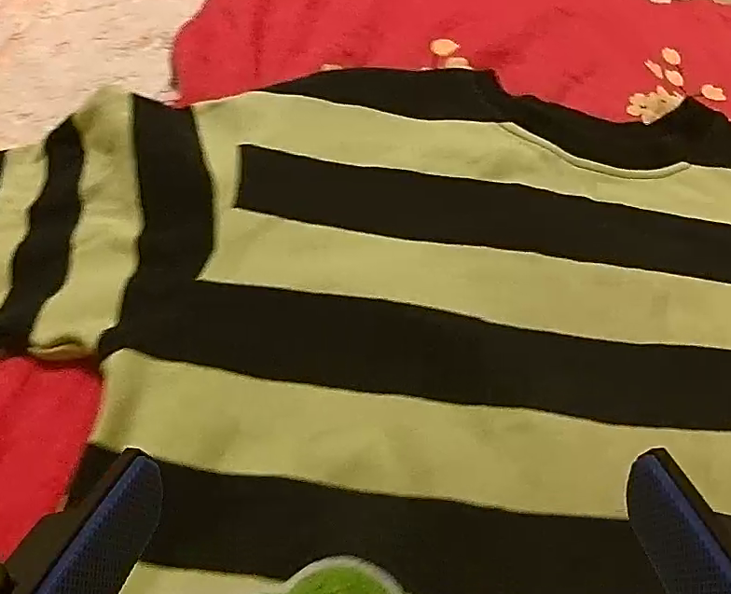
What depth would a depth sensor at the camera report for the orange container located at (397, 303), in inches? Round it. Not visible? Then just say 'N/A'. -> N/A
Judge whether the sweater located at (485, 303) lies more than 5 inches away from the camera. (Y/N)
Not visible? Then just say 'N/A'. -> Y.
